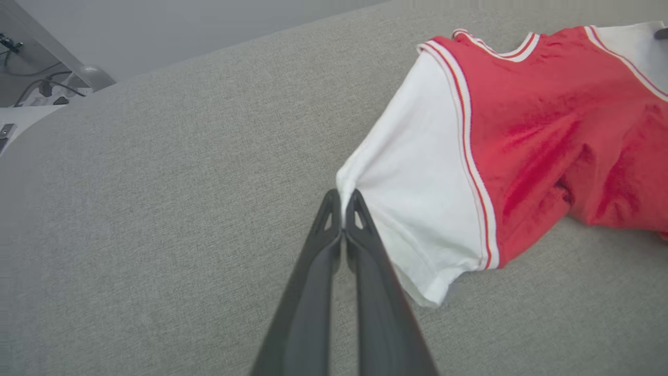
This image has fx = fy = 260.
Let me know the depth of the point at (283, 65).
Estimated at 0.273 meters.
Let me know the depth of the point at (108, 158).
Estimated at 0.232 meters.
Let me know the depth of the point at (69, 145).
Estimated at 0.244 meters.
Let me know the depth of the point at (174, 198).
Estimated at 0.211 meters.
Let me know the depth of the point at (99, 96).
Estimated at 0.275 meters.
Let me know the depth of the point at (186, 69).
Estimated at 0.283 meters.
